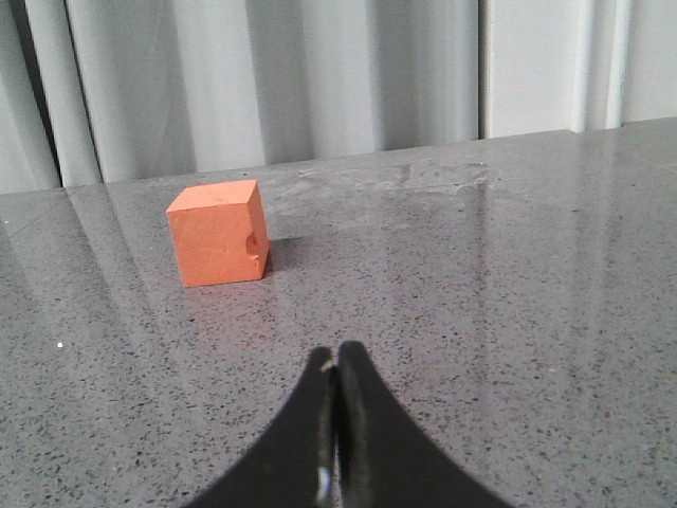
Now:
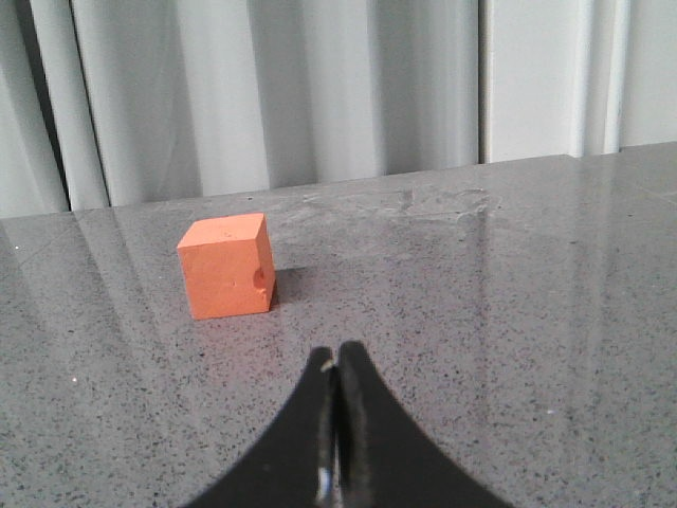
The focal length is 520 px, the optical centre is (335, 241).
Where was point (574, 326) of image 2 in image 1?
[577, 289]
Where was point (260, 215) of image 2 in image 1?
[253, 181]
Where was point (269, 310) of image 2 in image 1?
[262, 277]
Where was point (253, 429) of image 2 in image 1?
[243, 389]
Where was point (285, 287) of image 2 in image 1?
[279, 256]
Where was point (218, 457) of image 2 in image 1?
[205, 417]
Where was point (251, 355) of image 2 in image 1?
[242, 319]
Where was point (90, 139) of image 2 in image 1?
[81, 113]
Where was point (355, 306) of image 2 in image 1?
[351, 273]
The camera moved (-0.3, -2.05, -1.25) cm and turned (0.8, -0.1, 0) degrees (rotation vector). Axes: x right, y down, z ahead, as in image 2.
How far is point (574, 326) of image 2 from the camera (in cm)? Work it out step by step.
In image 1: (577, 289)
Lens distortion: small
Corrected for the turn = (577, 289) rotated by (-0.8, 0.1, 0) degrees = (578, 296)
Parallax in y = 296 − 326 = -30 px
Pixels from centre = 296 − 241 = 55 px
Depth = (focal length × move down − pixels from centre × move ahead) ÷ parallax = (520 × (-2.05) − 55 × (-1.25)) ÷ (-30) = (-1066 − (-68.75)) ÷ (-30) = -997.25 ÷ (-30) = 33.2 cm
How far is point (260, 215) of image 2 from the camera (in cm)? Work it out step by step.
In image 1: (253, 181)
Lens distortion: small
Corrected for the turn = (253, 181) rotated by (-0.8, 0.1, 0) degrees = (254, 188)
Parallax in y = 188 − 215 = -27 px
Pixels from centre = 188 − 241 = -53 px
Depth = (focal length × move down − pixels from centre × move ahead) ÷ parallax = (520 × (-2.05) − (-53) × (-1.25)) ÷ (-27) = (-1066 − 66.25) ÷ (-27) = -1132.25 ÷ (-27) = 41.9 cm
